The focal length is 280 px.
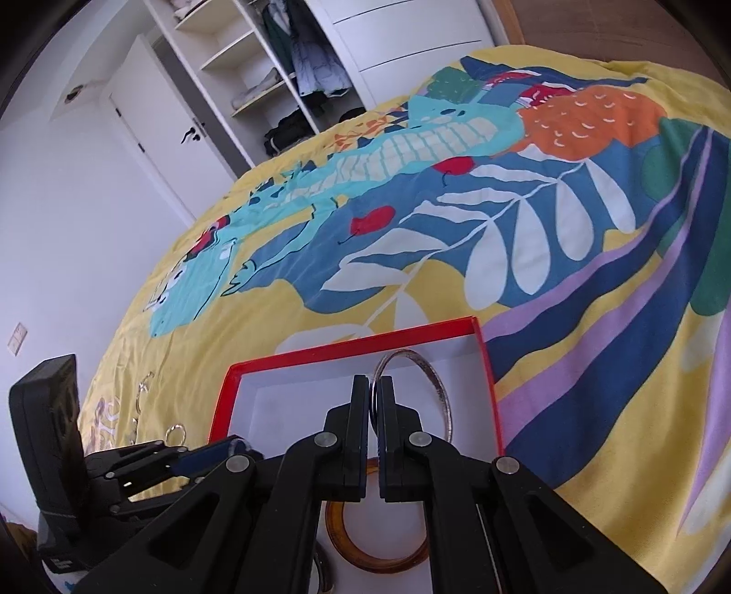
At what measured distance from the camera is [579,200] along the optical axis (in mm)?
196

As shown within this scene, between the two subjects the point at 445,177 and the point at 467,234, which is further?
the point at 445,177

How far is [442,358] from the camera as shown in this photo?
0.600 ft

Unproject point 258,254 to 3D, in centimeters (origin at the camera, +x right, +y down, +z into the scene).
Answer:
(-18.3, -9.3, 42.3)

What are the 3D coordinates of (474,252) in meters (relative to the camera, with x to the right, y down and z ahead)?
(0.087, -0.050, 0.224)

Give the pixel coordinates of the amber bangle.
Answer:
(378, 552)

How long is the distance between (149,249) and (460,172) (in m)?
2.248

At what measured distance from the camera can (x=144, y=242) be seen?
5.168 feet

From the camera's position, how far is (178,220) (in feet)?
6.365

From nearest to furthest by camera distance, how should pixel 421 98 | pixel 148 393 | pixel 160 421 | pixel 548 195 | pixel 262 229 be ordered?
pixel 548 195, pixel 160 421, pixel 148 393, pixel 262 229, pixel 421 98

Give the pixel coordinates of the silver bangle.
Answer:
[438,389]

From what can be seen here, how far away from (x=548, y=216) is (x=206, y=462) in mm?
334

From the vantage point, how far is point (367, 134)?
628mm

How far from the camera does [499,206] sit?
24.7cm

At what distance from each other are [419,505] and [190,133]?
2040 mm

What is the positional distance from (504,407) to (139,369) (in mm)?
602

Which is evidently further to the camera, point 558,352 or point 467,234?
point 467,234

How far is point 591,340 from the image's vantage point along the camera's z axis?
0.431ft

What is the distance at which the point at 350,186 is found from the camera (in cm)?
42.9
